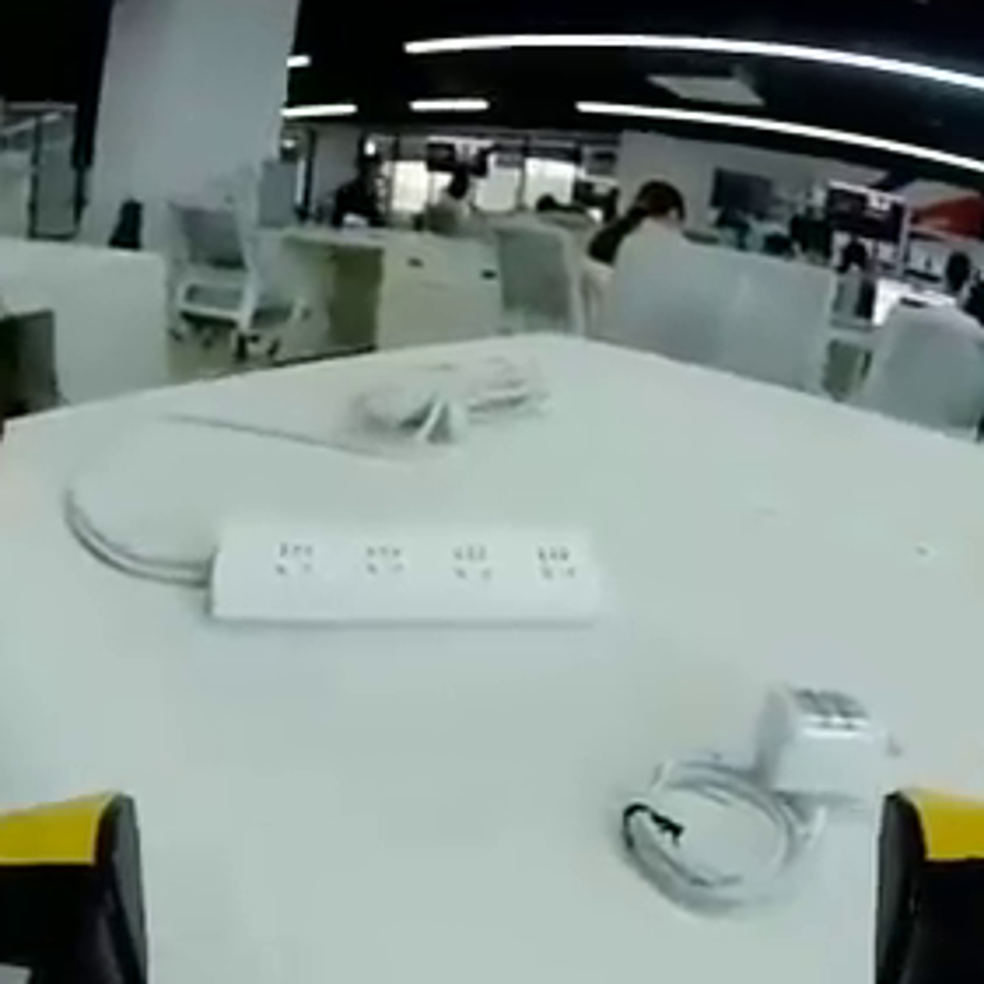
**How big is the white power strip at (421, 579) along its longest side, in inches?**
7.8 inches

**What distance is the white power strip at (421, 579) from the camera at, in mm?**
364 millimeters

